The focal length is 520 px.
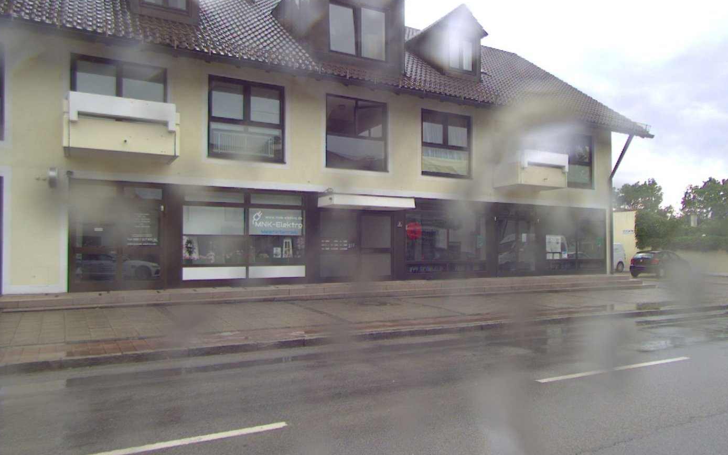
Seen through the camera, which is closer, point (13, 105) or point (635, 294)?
point (13, 105)

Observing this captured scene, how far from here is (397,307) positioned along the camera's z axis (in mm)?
11804

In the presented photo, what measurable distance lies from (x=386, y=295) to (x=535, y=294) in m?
4.59

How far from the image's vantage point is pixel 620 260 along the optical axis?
3380 centimetres

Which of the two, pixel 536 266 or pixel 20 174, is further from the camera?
pixel 536 266

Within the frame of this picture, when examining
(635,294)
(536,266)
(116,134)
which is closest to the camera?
(116,134)

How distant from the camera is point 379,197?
50.0ft

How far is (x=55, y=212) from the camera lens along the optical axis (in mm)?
12121

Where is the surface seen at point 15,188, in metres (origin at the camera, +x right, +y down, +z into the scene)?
(-7.95, -0.86, 11.76)

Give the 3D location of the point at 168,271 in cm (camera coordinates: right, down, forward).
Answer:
(-507, 111, 1332)

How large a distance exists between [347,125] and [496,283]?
7910mm

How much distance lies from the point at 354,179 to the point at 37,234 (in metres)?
8.52

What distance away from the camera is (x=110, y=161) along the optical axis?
41.7 ft

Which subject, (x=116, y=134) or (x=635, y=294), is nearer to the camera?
(x=116, y=134)

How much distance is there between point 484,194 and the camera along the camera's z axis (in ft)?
61.3

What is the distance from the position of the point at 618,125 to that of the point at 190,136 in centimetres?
1686

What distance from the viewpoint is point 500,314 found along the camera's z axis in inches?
432

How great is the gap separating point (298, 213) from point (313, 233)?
75 centimetres

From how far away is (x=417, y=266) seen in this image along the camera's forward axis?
17238mm

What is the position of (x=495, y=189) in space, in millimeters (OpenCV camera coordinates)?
(4795, -1339, 18938)

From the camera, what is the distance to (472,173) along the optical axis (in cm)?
1840

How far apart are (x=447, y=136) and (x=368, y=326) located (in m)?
10.7

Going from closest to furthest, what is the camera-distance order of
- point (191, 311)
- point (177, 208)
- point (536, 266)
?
point (191, 311) < point (177, 208) < point (536, 266)
